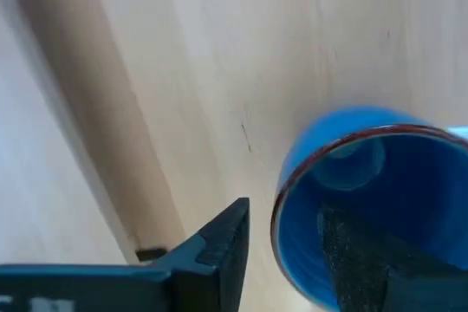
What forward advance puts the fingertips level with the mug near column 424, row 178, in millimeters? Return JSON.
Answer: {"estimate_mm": 34}
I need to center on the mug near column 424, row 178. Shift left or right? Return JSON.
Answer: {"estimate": "right"}
